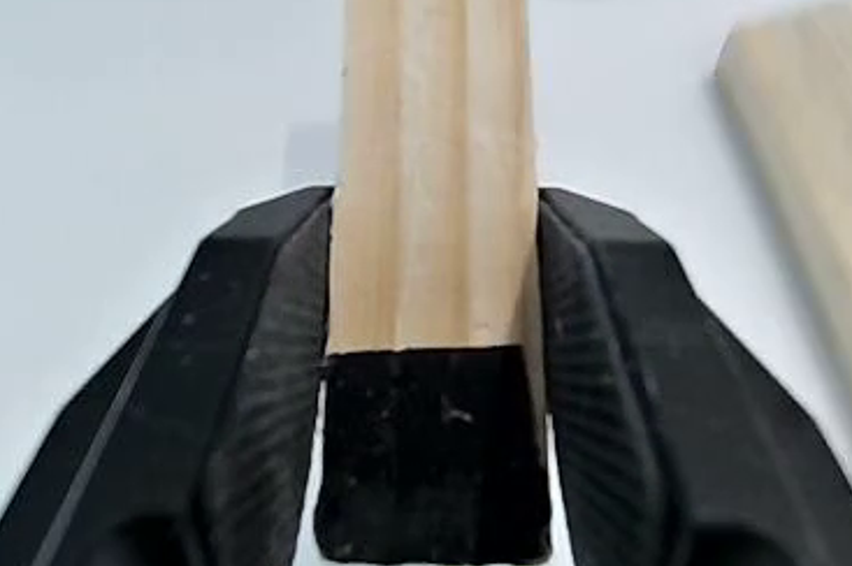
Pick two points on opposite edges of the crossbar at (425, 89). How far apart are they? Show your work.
Physical size ≈ 2.7 cm
Opposite edges: (344, 89), (530, 89)
Size in pixels = 530 − 344 = 186 px
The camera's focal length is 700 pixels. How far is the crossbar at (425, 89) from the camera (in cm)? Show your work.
Distance = focal length × physical size / size in pixels = 700 × 2.7 / 186 = 10.2 cm
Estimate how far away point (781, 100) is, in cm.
18.8
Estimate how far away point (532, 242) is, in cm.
9.4
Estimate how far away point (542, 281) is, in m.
0.092
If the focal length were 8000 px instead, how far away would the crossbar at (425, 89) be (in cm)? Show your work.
Distance = focal length × physical size / size in pixels = 8000 × 2.7 / 186 = 116.1 cm
